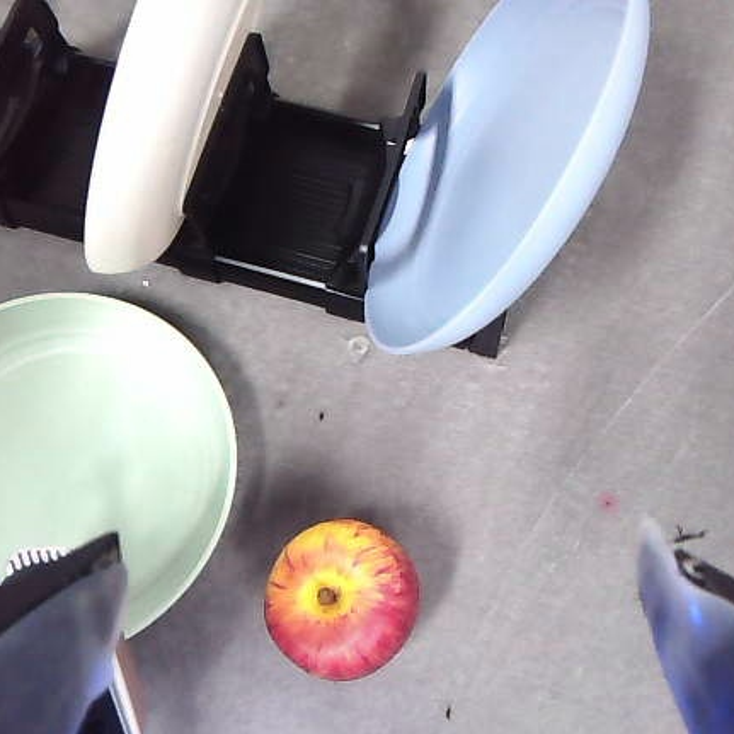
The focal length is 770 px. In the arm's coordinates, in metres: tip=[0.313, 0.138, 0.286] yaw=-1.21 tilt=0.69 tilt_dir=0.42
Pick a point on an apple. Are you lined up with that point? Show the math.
Apple: pixel (343, 596)
Spot straight below the gripper: (407, 615)
Offset right in the image ≈ -0.028 m
Offset up in the image ≈ 0.007 m
Image right, in the arm's axes = (cos(yaw), sin(yaw)) = (cos(-1.21), sin(-1.21)) = (0.353, -0.936)
Image up, in the arm's axes = (-sin(yaw), cos(yaw)) = (0.936, 0.353)
Move = offset right * image right + offset up * image up = -0.028 * (0.353, -0.936) + 0.007 * (0.936, 0.353) = (-0.003, 0.029) m
New position = tip + move = (0.313, 0.138) + (-0.003, 0.029) = (0.310, 0.167) m
Length of the move = sqrt((-0.003)^2 + 0.029^2) = 0.029 m
Lined up (within 0.02 m)? 0.029 >= 0.02, so no
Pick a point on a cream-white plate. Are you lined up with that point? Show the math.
Cream-white plate: pixel (162, 128)
Spot straight below the gripper: (407, 615)
Offset right in the image ≈ -0.090 m
Offset up in the image ≈ 0.170 m
Image right, in the arm's axes = (cos(yaw), sin(yaw)) = (cos(-1.21), sin(-1.21)) = (0.353, -0.936)
Image up, in the arm's axes = (-sin(yaw), cos(yaw)) = (0.936, 0.353)
Move = offset right * image right + offset up * image up = -0.090 * (0.353, -0.936) + 0.170 * (0.936, 0.353) = (0.127, 0.144) m
New position = tip + move = (0.313, 0.138) + (0.127, 0.144) = (0.440, 0.282) m
Length of the move = sqrt(0.127^2 + 0.144^2) = 0.192 m
Lined up (within 0.02 m)? 0.192 >= 0.02, so no
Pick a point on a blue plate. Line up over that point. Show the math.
Blue plate: pixel (511, 162)
Spot straight below the gripper: (407, 615)
Offset right in the image ≈ 0.050 m
Offset up in the image ≈ 0.209 m
Image right, in the arm's axes = (cos(yaw), sin(yaw)) = (cos(-1.21), sin(-1.21)) = (0.353, -0.936)
Image up, in the arm's axes = (-sin(yaw), cos(yaw)) = (0.936, 0.353)
Move = offset right * image right + offset up * image up = 0.050 * (0.353, -0.936) + 0.209 * (0.936, 0.353) = (0.213, 0.027) m
New position = tip + move = (0.313, 0.138) + (0.213, 0.027) = (0.526, 0.165) m
Length of the move = sqrt(0.213^2 + 0.027^2) = 0.215 m
Lined up already (within 0.02 m)? 0.215 >= 0.02, so no
